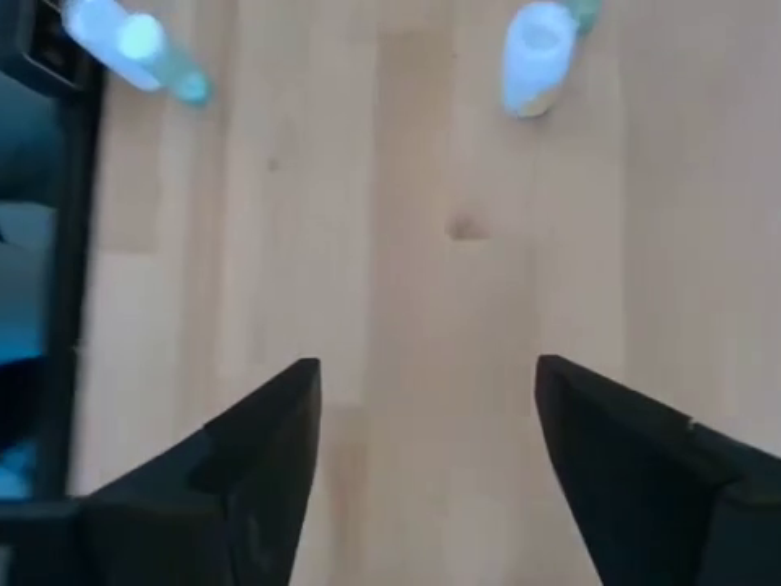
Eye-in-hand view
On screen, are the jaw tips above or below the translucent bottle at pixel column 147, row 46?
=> In the shot, the jaw tips are below the translucent bottle at pixel column 147, row 46.
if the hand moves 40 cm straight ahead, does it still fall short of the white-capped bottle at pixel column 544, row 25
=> no
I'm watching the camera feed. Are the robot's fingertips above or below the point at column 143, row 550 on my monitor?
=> In the photo, the robot's fingertips are above the point at column 143, row 550.
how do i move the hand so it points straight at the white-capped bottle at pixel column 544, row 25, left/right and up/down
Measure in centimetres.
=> 6.2 cm to the right and 8.6 cm up to line up with the white-capped bottle at pixel column 544, row 25.
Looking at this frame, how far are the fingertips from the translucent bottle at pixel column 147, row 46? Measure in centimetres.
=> About 26.8 cm from the translucent bottle at pixel column 147, row 46.
